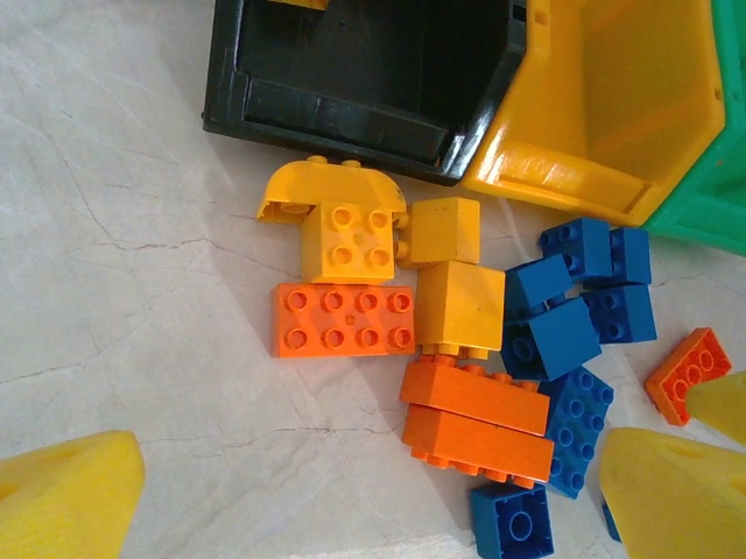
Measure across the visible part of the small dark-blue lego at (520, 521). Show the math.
Physical size ≈ 3.7 cm
Endpoints: (472, 521), (549, 521)
Apparent size = 549 − 472 = 77 px
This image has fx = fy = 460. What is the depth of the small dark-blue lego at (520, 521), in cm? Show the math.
Depth = focal length × physical size / apparent size = 460 × 3.7 / 77 = 22.1 cm
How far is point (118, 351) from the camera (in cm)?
18.5
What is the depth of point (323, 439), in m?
0.21
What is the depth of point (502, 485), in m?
0.23
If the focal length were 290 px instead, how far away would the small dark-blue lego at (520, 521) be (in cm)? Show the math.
Depth = focal length × physical size / apparent size = 290 × 3.7 / 77 = 13.9 cm
